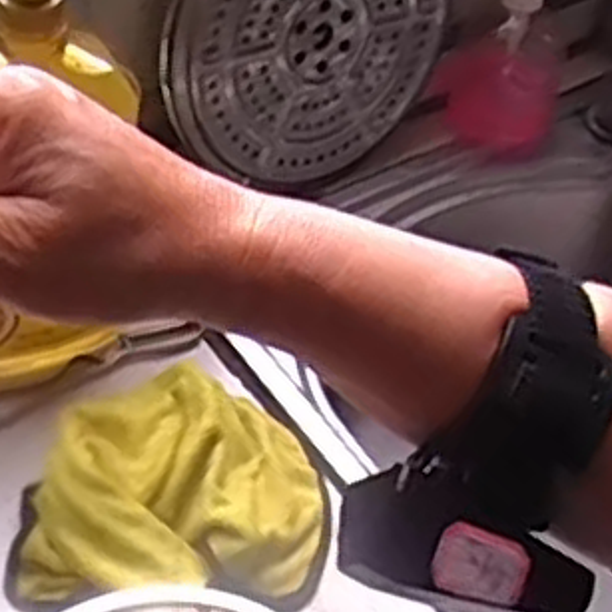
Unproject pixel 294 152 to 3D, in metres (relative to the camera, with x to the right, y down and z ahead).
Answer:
(-0.009, -0.114, 0.841)

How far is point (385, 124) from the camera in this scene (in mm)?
897

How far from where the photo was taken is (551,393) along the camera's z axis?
0.318 m

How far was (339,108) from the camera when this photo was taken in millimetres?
855

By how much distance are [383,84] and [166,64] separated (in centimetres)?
19.8

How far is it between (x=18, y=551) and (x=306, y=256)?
0.397 meters

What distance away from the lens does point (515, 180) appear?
0.929 m

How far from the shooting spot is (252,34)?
0.771m

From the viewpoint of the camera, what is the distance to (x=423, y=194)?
900 millimetres

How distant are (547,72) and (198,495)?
483mm

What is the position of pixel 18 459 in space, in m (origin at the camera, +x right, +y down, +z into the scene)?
(-0.176, 0.093, 0.704)

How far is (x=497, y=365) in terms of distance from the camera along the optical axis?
1.055 ft

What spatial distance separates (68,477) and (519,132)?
477mm

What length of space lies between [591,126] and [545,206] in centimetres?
9.6

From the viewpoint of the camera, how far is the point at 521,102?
2.996 feet

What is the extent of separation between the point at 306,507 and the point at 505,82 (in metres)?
0.400

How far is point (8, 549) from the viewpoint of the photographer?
0.650 m

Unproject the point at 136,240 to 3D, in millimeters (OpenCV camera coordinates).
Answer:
(-44, -17, 295)
